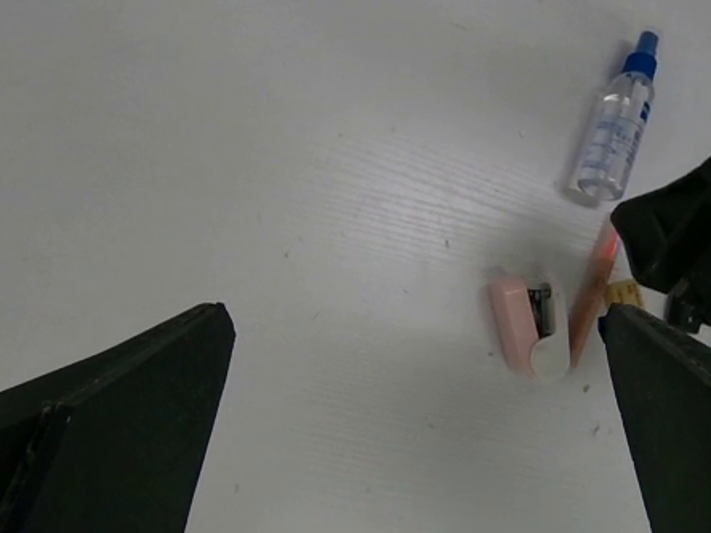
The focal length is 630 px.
The blue cap within 800 mm of the fingers' ends?
Answer: Yes.
